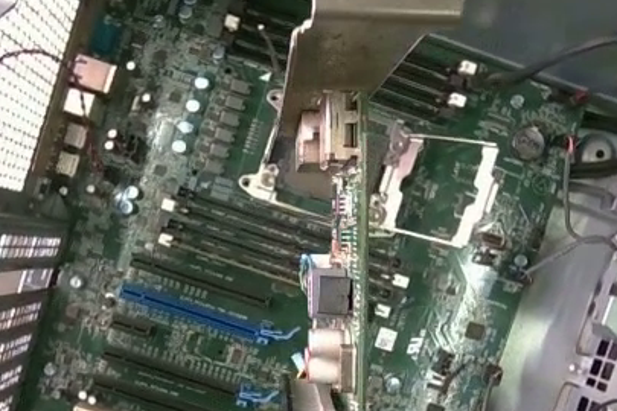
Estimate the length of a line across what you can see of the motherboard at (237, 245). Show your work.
Actual span ≈ 30.4 cm
Opposite edges: (43, 192), (511, 322)
Apparent span = √((511 - 43)² + (322 - 192)²) = 486 px
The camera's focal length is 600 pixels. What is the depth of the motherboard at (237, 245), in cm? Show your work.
Distance from the camera = focal length · actual span / apparent span = 600 · 30.4 / 486 = 37.5 cm
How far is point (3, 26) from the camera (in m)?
0.263
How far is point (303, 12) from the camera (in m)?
0.372
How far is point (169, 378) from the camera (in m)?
0.380
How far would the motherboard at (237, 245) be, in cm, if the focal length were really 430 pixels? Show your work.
Distance from the camera = focal length · actual span / apparent span = 430 · 30.4 / 486 = 26.9 cm
